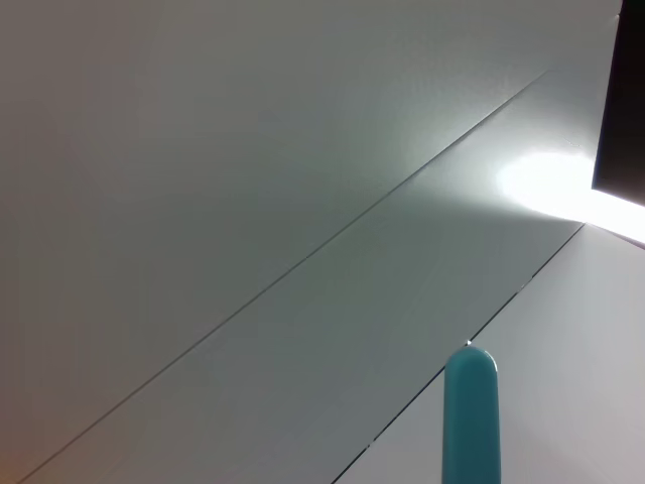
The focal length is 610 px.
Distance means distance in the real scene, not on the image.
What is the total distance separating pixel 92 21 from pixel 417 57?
342 mm

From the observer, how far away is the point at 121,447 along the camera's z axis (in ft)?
1.814

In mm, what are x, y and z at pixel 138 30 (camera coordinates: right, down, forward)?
(-116, -141, 408)

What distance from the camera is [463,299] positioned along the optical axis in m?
0.937

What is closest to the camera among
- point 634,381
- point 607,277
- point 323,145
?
point 323,145

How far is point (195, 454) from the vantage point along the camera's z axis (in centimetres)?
63.0

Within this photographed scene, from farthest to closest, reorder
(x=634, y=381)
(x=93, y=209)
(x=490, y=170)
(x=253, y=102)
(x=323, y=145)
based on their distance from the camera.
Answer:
(x=634, y=381), (x=490, y=170), (x=323, y=145), (x=253, y=102), (x=93, y=209)

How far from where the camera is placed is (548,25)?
77.3cm

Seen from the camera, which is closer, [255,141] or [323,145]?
[255,141]

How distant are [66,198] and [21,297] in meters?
0.076

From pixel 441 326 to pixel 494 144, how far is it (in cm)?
28.2

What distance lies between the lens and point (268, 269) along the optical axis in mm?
595

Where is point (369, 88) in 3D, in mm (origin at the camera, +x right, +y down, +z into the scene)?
(51, -150, 590)

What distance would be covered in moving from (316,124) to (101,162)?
207mm

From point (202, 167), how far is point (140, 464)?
291 mm

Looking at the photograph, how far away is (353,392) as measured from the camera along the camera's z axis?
0.812m

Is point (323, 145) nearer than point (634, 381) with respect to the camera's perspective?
Yes

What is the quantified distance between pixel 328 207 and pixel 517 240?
0.484 m

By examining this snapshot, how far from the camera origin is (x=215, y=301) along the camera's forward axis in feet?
1.842

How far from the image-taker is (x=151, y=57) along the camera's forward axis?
16.60 inches

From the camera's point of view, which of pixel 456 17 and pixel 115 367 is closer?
pixel 115 367

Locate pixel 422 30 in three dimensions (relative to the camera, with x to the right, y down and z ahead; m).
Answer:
(0.105, -0.211, 0.609)

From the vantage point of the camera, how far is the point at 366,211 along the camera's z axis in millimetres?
670
